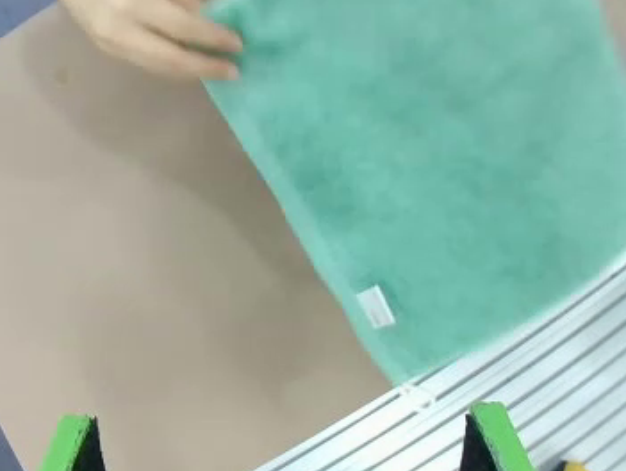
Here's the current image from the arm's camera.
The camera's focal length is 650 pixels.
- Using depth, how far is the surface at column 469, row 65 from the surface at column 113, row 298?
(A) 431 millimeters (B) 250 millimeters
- (A) 431 millimeters
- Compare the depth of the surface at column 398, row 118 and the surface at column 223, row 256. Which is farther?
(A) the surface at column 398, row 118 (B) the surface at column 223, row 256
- (B) the surface at column 223, row 256
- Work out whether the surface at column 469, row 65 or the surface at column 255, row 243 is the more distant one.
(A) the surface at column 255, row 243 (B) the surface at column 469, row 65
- (A) the surface at column 255, row 243
